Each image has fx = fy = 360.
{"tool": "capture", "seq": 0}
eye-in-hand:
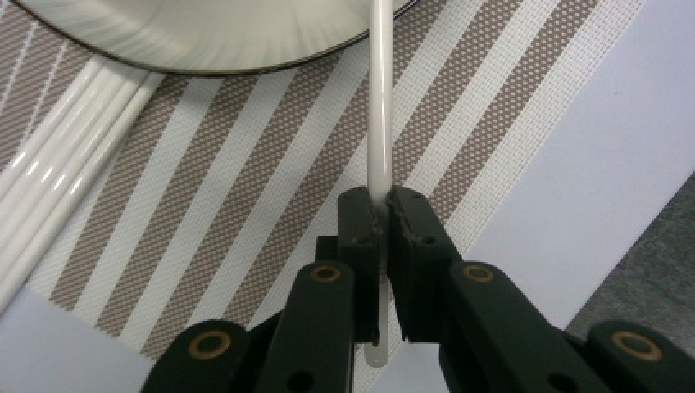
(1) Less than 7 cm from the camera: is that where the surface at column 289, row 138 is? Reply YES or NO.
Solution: NO
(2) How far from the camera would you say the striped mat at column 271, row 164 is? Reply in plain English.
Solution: I'd estimate 13.9 cm.
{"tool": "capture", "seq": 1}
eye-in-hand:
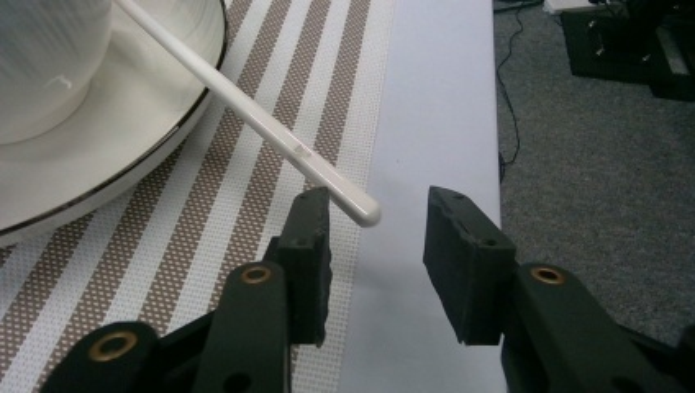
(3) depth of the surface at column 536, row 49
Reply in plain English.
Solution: It's roughly 113.8 cm from the lens.
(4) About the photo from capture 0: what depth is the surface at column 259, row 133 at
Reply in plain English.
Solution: It's about 13.7 cm away.
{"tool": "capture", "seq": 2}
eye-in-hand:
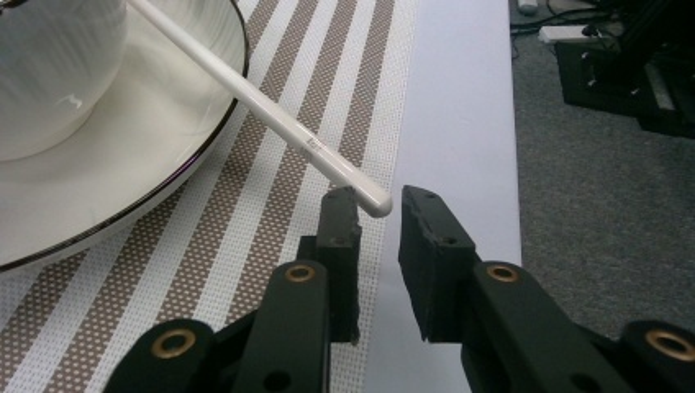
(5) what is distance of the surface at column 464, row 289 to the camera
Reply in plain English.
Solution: About 7.5 cm.
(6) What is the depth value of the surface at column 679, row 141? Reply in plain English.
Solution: Depth: 106.8 cm.
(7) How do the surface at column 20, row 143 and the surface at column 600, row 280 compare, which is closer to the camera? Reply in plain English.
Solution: The surface at column 20, row 143 is in front.
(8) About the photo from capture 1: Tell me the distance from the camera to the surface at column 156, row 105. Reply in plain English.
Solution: Roughly 15.7 cm.
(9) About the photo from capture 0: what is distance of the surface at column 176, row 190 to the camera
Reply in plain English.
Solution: Estimated at 14.3 cm.
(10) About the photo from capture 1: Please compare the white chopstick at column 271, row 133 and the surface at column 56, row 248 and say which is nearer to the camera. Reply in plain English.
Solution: The nearer one is the white chopstick at column 271, row 133.
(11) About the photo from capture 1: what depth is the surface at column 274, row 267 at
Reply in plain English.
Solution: The camera is 7.0 cm from the surface at column 274, row 267.
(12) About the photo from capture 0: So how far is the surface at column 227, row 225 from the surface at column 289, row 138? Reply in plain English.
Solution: About 4.4 cm apart.
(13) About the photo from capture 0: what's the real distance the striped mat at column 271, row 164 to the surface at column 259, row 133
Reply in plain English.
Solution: Straight line: 1.3 cm.
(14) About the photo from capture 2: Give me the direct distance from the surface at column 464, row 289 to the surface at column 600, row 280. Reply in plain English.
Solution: Estimated: 96.1 cm.
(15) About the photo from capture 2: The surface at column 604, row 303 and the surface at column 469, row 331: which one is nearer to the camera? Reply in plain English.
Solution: The surface at column 469, row 331 is closest.
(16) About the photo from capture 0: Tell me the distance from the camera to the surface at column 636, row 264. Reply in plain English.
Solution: About 80.2 cm.
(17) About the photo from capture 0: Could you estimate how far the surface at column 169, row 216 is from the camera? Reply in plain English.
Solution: Its depth is about 14.5 cm.
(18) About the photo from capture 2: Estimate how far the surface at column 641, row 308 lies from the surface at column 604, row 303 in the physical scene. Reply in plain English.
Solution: About 8.6 cm apart.
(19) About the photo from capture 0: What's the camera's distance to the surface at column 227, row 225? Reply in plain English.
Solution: The depth is 14.4 cm.
